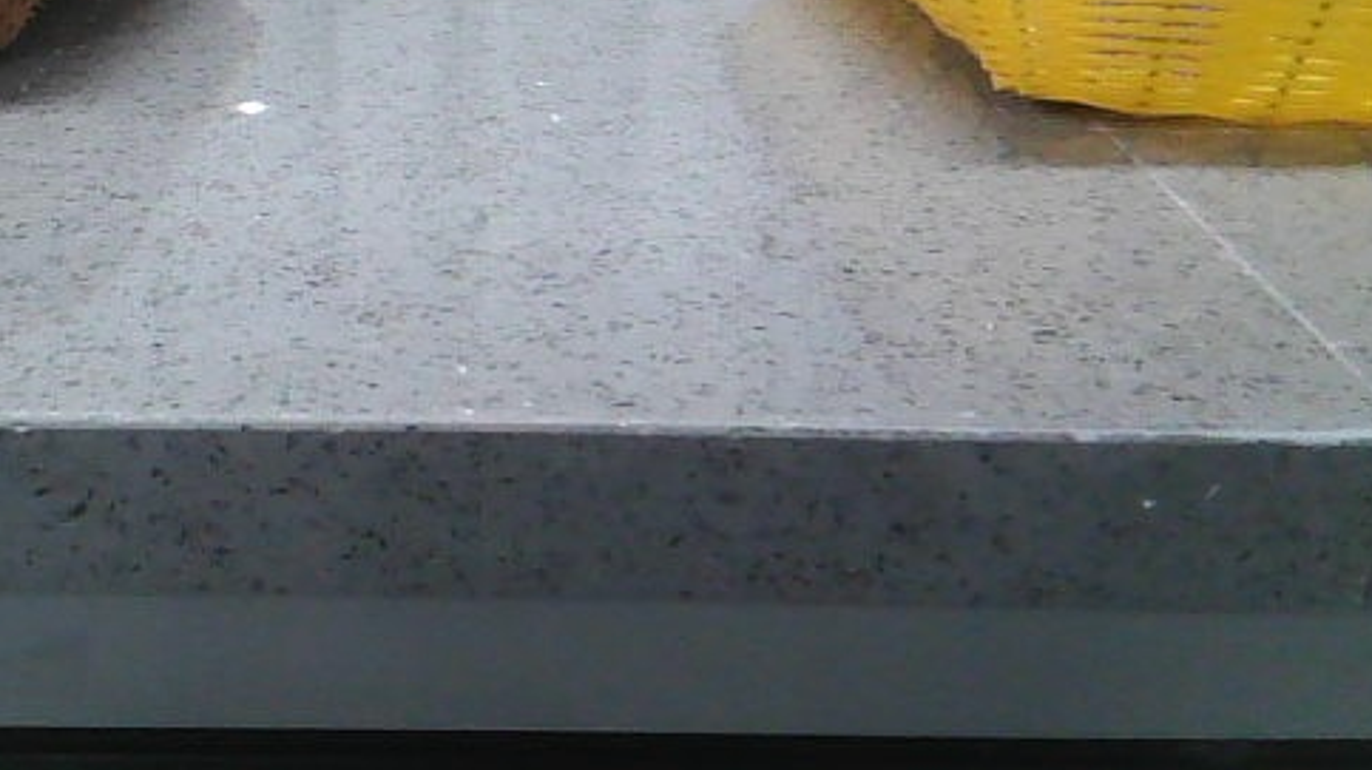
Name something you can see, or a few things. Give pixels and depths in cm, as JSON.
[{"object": "yellow woven plastic basket", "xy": [1245, 9], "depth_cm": 34.0}]
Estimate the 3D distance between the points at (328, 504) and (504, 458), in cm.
3.4
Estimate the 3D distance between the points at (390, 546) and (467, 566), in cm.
1.5
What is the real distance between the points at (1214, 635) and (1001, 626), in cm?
4.4
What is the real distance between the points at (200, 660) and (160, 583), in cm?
4.0
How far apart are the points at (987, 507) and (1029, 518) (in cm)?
0.8
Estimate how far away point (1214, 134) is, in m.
0.38
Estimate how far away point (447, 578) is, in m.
0.26
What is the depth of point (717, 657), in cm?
29.4
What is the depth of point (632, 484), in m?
0.25
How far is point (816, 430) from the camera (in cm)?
25.2
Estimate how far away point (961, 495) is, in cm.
25.4
